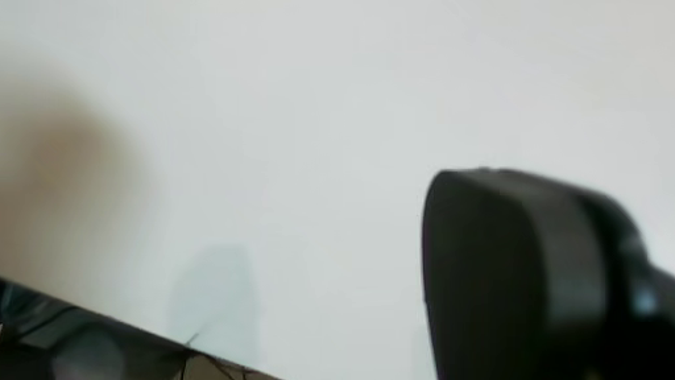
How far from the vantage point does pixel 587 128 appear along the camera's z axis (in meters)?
0.208

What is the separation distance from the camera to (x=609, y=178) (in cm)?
20.7

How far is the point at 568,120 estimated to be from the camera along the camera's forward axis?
0.683ft

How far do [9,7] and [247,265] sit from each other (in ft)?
0.357

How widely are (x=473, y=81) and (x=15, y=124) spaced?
136mm

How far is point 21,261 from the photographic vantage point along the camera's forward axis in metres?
0.209

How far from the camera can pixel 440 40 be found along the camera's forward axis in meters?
0.210

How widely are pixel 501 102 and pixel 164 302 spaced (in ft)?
0.362

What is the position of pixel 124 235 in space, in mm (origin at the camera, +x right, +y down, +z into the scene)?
(-65, 14, 210)

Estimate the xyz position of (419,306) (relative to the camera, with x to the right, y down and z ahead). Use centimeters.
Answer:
(2.2, 3.3, 20.6)

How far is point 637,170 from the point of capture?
0.681 feet

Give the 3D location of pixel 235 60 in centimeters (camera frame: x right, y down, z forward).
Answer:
(-3.1, -3.8, 21.1)

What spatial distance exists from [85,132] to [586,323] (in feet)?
0.566

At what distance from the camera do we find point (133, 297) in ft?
0.684

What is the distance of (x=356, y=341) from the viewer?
0.206m

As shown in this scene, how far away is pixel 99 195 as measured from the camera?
0.210 meters

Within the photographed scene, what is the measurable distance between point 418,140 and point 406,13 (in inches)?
1.38

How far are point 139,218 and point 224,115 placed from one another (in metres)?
0.040
